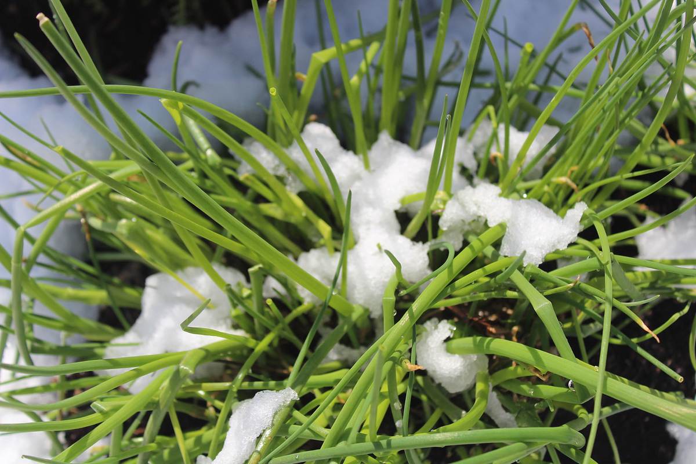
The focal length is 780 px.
The camera sees the snow patch at (517, 218) at a depth of 35.3 centimeters.
Of the point at (127, 47) and the point at (459, 232), the one nearer the lens is the point at (459, 232).
The white snow clump at (365, 210) sits 39.9 centimeters from the camera.
The estimated depth of the point at (466, 159) from the camera is 41.9 centimeters.
Along the camera's viewing axis, the point at (358, 247) is 38.5 centimeters out.
